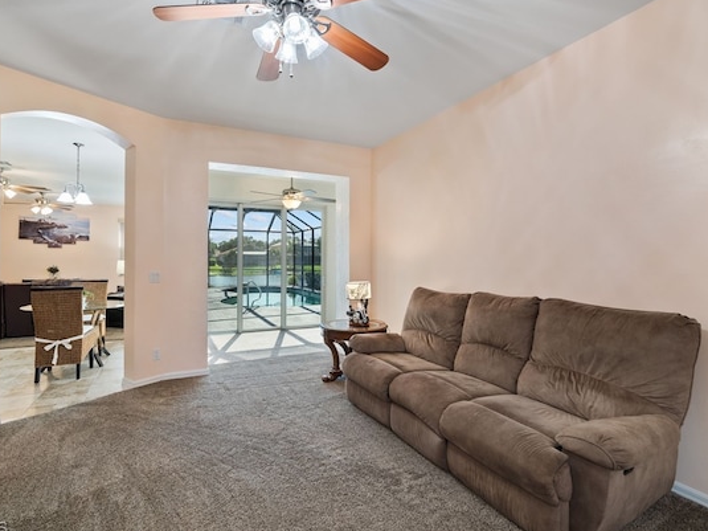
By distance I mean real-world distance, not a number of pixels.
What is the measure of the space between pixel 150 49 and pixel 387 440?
10.9 feet

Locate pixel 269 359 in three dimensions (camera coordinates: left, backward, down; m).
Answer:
(1.13, -4.80, 1.24)

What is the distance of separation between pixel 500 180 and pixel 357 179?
2.28m

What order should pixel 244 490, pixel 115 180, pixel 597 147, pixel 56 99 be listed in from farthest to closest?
pixel 115 180 > pixel 56 99 > pixel 597 147 > pixel 244 490

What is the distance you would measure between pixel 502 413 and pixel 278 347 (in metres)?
3.94

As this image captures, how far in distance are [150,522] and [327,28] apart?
105 inches

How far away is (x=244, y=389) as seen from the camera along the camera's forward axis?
12.0 feet

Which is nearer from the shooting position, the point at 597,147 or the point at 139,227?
the point at 597,147

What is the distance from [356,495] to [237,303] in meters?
5.09

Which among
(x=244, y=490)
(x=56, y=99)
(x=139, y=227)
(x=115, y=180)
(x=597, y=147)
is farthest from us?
(x=115, y=180)

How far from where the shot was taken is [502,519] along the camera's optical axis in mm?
1904

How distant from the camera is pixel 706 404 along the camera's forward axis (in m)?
2.08

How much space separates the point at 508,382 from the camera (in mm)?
2657

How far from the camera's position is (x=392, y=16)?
7.47 feet

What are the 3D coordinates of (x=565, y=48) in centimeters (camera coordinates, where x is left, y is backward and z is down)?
(-155, -273, -159)

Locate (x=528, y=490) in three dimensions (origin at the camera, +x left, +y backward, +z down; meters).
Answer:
(-0.81, -1.75, 1.05)

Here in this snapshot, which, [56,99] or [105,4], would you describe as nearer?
[105,4]

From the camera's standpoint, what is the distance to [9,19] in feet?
7.28

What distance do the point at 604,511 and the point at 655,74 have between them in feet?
7.97

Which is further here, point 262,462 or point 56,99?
point 56,99

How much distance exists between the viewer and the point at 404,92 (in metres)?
3.38

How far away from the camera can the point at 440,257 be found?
3.97 metres

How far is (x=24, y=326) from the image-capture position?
5.85m
